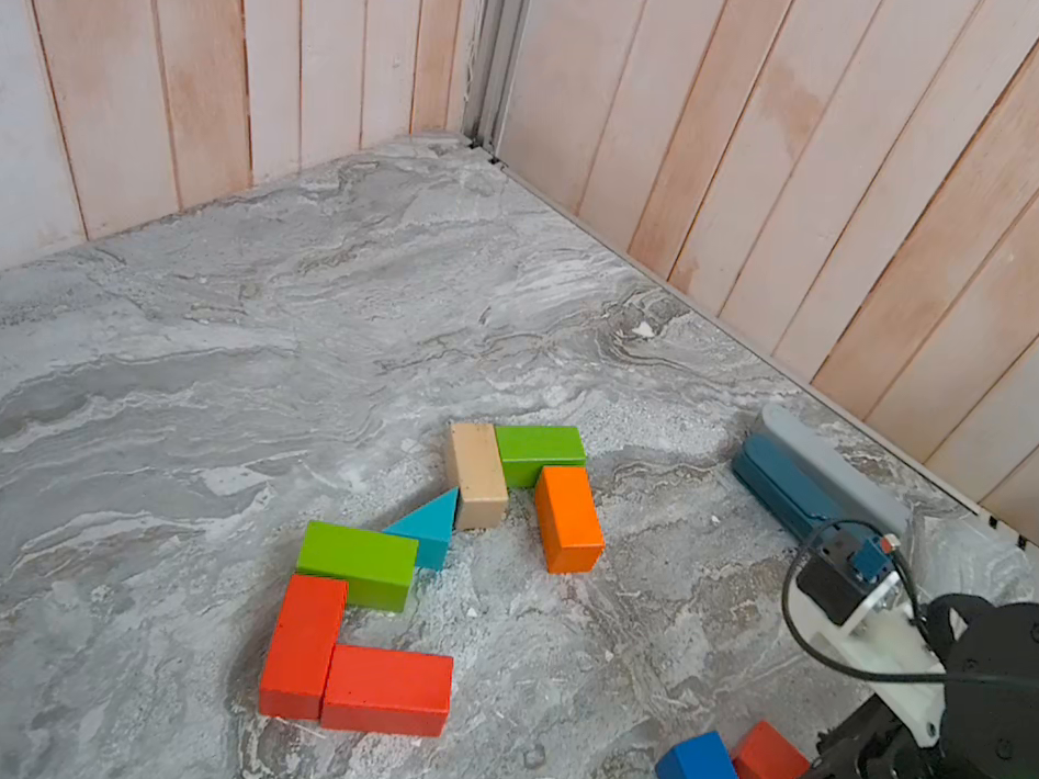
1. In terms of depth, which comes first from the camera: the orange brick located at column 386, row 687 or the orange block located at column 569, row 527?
the orange brick
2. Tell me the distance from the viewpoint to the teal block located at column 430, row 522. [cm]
43.2 cm
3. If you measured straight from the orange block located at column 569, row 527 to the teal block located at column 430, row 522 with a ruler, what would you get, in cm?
8.6 cm
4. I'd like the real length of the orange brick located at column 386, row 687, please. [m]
0.060 m
